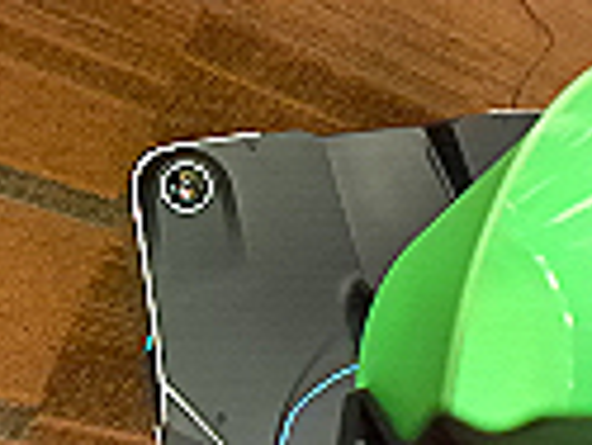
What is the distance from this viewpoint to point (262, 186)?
1.585 feet

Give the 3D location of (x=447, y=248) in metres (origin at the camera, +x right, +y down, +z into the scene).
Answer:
(0.063, 0.011, 0.177)

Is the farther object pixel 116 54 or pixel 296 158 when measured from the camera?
pixel 116 54

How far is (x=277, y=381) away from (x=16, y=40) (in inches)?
27.41

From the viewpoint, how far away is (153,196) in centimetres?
45.2

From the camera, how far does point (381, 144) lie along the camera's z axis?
0.57 metres

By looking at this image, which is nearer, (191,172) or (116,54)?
(191,172)

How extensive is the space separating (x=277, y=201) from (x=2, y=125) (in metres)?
0.50

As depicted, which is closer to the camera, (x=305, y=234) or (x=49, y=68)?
(x=305, y=234)

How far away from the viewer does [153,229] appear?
1.461 feet

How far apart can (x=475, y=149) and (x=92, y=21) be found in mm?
672

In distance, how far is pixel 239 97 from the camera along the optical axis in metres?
0.81

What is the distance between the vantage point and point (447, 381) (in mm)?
137

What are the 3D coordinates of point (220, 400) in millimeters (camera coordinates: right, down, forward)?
(-72, 170, 412)

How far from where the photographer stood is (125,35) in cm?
76.5

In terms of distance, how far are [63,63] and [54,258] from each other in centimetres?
32.7

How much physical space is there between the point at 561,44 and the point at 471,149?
29.54 inches

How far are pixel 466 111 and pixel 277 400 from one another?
79.0 centimetres

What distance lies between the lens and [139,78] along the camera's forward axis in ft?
2.49

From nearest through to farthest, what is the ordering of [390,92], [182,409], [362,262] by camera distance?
[182,409] → [362,262] → [390,92]

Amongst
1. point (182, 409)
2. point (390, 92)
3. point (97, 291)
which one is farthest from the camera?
point (390, 92)

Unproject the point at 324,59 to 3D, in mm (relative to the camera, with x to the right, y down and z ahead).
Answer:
(58, -334, 876)

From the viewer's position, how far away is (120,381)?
2.170 feet
